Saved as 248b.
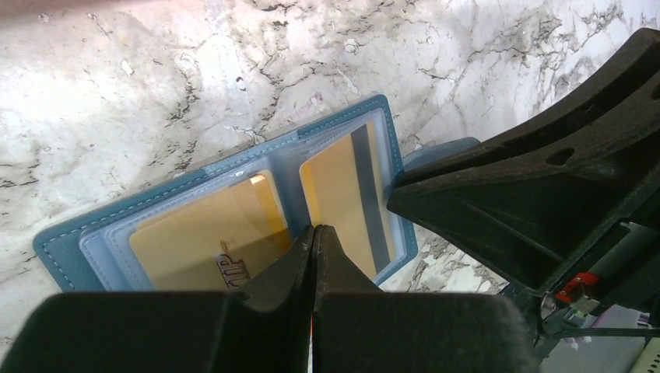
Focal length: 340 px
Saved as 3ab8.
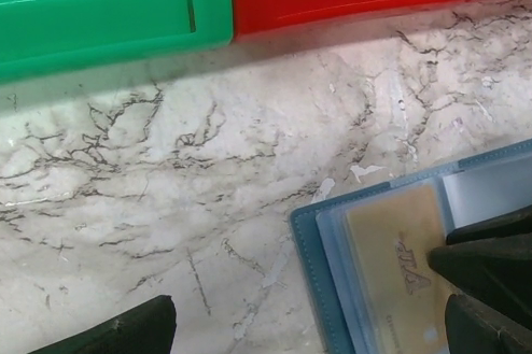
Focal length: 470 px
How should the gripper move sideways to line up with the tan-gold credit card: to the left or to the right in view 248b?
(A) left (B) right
A
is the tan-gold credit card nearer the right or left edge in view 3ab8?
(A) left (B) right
B
